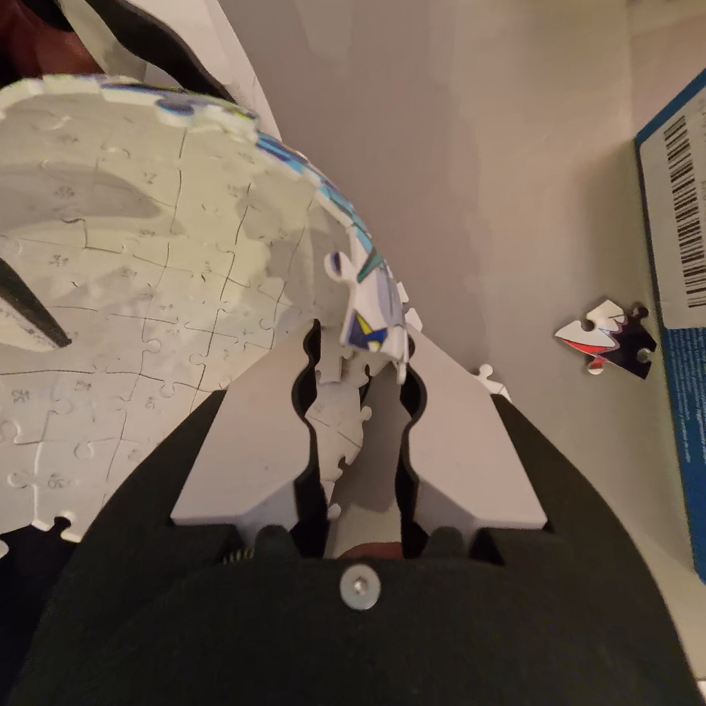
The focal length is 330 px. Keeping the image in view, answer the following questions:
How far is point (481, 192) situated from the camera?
0.152m

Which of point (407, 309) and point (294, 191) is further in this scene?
point (407, 309)

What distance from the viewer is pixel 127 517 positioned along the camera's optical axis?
0.063 m

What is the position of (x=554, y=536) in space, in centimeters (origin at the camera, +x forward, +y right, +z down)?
(5.9, 3.7, 3.3)

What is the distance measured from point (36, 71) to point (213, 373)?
0.405ft

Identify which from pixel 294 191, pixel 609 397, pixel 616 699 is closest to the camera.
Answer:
pixel 616 699

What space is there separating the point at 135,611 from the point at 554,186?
19.1 centimetres

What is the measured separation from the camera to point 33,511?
11.8cm

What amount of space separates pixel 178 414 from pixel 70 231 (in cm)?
7.3

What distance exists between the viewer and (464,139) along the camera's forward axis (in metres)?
0.153

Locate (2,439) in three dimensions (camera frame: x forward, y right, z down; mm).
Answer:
(111, -114, 28)

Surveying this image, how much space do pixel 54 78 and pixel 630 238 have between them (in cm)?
19.2

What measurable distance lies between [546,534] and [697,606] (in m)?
0.160

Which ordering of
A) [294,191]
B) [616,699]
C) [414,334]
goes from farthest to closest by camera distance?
[414,334] > [294,191] > [616,699]

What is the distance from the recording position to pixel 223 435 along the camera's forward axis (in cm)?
8.0

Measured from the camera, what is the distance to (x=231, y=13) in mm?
170

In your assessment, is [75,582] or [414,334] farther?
[414,334]

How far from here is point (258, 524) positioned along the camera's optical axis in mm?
64

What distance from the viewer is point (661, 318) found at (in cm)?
14.0

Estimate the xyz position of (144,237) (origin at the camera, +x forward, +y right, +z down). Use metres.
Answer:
(0.118, -0.072, -0.040)

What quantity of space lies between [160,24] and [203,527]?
11.0 cm

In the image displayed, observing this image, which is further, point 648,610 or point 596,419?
point 596,419

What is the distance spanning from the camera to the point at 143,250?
120 mm
